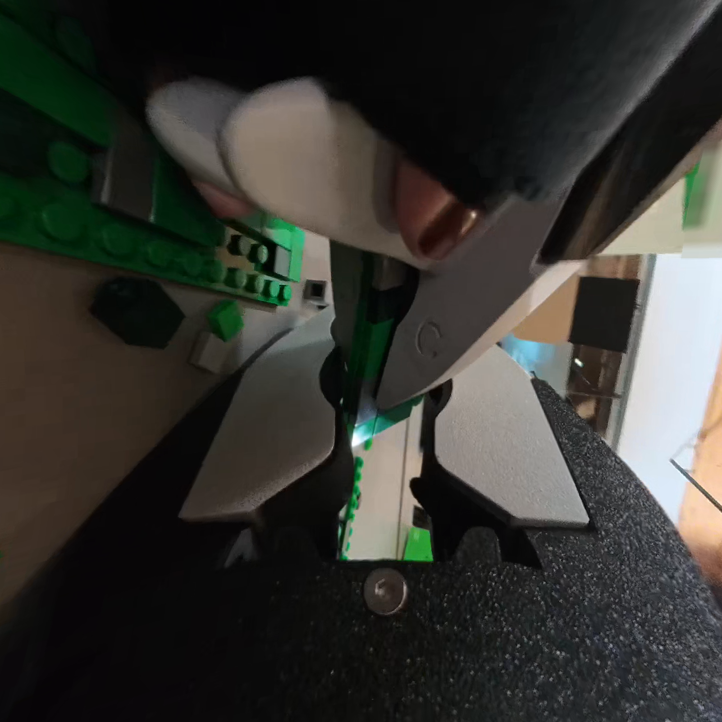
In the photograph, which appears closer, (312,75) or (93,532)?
(312,75)

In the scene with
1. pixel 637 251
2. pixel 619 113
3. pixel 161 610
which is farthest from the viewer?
pixel 637 251

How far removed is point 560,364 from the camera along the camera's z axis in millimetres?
3650

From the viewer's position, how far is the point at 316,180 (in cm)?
4.1

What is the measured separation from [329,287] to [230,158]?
0.339ft

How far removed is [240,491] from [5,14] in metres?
0.07

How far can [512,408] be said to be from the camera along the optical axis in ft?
0.27

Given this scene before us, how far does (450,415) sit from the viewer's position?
0.08 metres

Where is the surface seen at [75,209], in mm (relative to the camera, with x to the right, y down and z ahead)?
(-41, -22, 54)

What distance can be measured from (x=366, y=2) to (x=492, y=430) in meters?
0.07

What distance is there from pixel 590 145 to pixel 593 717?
60 millimetres

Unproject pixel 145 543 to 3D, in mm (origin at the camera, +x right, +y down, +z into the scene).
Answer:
(-34, 29, 63)

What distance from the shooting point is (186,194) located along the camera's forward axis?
0.07m

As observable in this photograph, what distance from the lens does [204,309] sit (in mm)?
87

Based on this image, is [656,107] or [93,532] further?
[93,532]

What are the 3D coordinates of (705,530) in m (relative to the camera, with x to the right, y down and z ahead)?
(3.419, 1.663, 3.449)

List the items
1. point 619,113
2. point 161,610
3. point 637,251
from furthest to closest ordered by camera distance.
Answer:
point 637,251 → point 161,610 → point 619,113

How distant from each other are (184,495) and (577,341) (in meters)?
1.71

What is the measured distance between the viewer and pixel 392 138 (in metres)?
0.04

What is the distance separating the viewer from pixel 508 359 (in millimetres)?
97

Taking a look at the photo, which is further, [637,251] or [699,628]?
[637,251]

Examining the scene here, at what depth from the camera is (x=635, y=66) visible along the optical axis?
0.093ft
